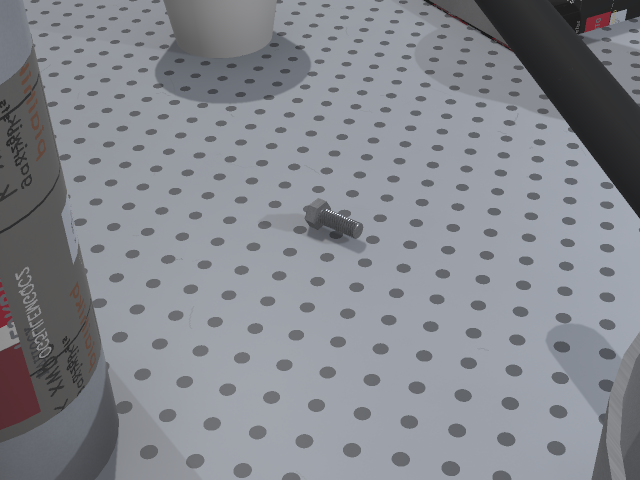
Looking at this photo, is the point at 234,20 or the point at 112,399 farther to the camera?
the point at 234,20

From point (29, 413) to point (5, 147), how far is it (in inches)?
3.48

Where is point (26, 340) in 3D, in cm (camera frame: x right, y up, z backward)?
(-8.5, -2.9, -25.9)

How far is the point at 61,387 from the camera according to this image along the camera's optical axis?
0.278 metres

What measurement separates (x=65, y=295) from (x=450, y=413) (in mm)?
147

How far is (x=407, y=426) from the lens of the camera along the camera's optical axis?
1.069 feet

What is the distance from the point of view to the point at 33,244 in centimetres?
24.8

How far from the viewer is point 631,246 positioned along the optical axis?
408mm

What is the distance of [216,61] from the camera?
1.866 ft

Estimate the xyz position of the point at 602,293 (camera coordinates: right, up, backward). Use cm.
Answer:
(12.1, -2.3, -38.3)

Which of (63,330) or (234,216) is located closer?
(63,330)

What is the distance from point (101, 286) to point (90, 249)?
29 millimetres

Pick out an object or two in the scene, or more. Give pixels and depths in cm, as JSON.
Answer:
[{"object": "bolt", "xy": [331, 219], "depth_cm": 41.5}]

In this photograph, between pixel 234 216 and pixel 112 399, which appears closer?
pixel 112 399

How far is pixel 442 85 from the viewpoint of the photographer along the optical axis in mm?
537

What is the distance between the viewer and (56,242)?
0.258 meters

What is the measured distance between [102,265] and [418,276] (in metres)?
0.143

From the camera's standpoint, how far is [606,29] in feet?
1.956
